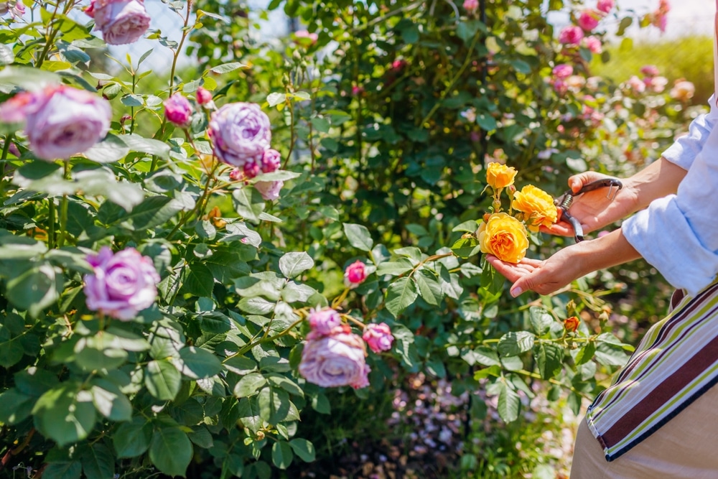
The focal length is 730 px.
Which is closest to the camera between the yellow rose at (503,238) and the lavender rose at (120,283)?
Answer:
lavender rose
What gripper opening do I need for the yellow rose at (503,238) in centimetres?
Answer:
8.3
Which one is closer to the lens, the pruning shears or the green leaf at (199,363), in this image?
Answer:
green leaf
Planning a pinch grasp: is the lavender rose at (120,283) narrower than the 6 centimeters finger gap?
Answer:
no
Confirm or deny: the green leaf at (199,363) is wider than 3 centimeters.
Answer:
yes
